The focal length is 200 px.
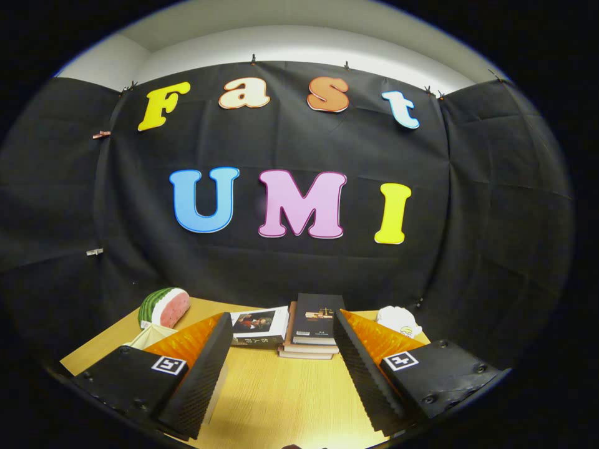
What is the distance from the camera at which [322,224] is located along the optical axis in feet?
2.83

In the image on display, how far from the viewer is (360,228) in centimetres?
87.8

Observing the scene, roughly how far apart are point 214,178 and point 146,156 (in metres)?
0.43

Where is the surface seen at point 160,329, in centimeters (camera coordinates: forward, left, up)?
(34.2, 33.0, -28.8)

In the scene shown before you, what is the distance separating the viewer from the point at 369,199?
2.836 feet

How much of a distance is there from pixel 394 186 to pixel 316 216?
0.41 metres

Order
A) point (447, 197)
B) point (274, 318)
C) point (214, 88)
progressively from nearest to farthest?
1. point (274, 318)
2. point (214, 88)
3. point (447, 197)

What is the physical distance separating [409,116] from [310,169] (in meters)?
0.67

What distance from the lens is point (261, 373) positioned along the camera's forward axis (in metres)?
0.41

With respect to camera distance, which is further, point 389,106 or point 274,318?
point 389,106

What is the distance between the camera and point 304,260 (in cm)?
87.9

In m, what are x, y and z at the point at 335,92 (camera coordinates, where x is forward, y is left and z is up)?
(0.788, -0.189, 0.738)

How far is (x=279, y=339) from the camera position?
1.551 feet

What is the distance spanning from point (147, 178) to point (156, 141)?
0.722 feet

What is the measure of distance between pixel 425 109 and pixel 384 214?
783 millimetres

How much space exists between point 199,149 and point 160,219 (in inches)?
16.45

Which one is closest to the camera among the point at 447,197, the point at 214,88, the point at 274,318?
the point at 274,318

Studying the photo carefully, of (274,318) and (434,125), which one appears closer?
(274,318)

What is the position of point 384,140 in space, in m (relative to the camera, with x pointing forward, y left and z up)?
(0.832, -0.406, 0.453)

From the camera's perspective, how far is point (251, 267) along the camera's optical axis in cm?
86.8

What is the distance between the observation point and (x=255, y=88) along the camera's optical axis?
2.465 ft

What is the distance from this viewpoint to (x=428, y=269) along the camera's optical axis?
0.93 m

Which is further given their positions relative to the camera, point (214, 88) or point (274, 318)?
point (214, 88)
